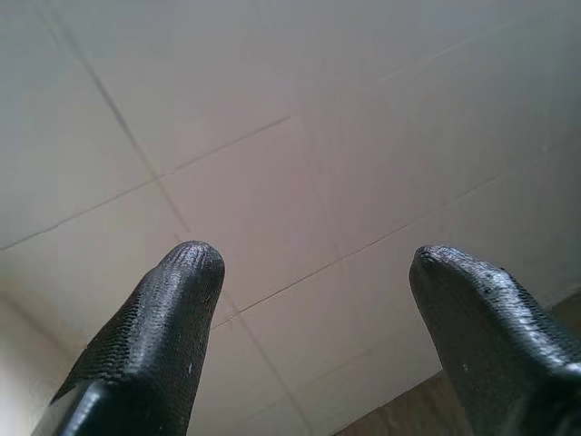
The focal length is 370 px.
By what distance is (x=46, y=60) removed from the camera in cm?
32.9

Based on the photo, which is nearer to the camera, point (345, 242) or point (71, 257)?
point (71, 257)

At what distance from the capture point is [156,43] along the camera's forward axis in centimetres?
35.4

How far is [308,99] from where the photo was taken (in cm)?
43.6

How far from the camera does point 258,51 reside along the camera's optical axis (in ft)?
1.284

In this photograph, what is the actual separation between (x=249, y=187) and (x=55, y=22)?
0.805ft

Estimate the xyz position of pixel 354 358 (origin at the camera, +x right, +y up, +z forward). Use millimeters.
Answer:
(115, -273, 715)

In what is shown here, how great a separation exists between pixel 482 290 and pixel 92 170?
1.329ft

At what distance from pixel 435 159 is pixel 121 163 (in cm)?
42.8

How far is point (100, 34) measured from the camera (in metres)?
0.335

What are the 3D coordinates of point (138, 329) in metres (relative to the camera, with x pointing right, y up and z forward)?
(-0.026, -0.019, 0.062)

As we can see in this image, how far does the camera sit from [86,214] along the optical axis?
402 millimetres

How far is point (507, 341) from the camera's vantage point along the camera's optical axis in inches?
2.44

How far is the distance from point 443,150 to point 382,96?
0.478ft

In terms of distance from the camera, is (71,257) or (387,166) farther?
(387,166)

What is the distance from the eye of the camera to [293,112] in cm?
43.7

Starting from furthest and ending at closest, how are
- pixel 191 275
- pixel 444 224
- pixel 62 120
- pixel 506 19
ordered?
pixel 444 224, pixel 506 19, pixel 62 120, pixel 191 275

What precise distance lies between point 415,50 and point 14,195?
0.481 meters

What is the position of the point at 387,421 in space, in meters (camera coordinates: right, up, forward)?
(0.202, -0.449, 0.810)

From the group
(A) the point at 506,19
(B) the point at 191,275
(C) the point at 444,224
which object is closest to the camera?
(B) the point at 191,275

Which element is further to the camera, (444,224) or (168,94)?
(444,224)

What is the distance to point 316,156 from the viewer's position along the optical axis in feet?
1.559

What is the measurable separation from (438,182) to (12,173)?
0.546 meters
